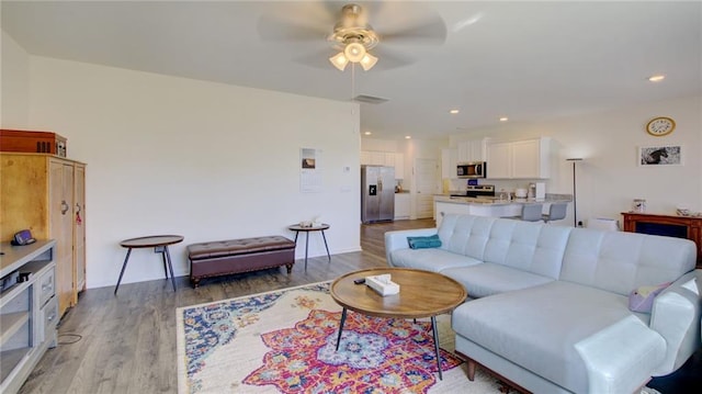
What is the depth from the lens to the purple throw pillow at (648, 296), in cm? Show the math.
Edges: (629, 309), (670, 282)
Real size parallel to the image plane ≈ 28.6 cm
Apparent size = sqrt((670 - 629)^2 + (309 - 282)^2) = 49 px
Focal length ≈ 320 px
Depth = focal length * real size / apparent size = 320 * 28.6 / 49 = 186.8 cm
